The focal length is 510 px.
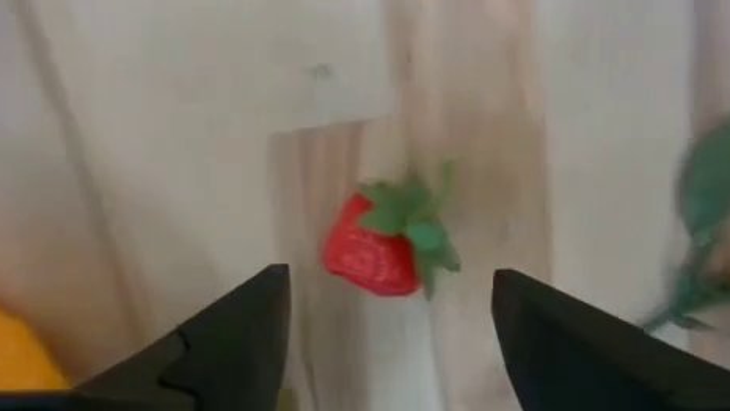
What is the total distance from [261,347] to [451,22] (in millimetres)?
106

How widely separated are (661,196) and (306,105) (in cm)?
11.3

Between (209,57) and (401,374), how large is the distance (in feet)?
0.40

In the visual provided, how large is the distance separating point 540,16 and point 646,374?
111 millimetres

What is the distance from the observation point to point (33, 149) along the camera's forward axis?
15.1 centimetres

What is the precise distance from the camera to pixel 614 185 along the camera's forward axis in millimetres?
159

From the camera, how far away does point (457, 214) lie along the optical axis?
0.16m

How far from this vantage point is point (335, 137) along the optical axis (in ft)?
0.50

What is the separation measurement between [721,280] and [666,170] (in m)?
0.04

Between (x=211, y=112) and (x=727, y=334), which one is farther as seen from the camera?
(x=727, y=334)

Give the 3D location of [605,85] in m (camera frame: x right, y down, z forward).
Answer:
(0.070, -0.035, 0.151)

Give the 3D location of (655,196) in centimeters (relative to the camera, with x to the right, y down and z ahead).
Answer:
(9.0, -0.3, 16.1)

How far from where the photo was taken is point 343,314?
0.555 ft

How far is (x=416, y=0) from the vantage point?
0.14m

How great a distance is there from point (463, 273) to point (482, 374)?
0.04m

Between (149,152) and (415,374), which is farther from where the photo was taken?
(415,374)

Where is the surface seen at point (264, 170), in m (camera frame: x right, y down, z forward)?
(-0.031, -0.011, 0.155)

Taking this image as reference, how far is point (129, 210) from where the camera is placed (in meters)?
0.16

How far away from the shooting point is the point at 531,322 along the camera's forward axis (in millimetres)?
89

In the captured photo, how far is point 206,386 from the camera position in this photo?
0.199 ft
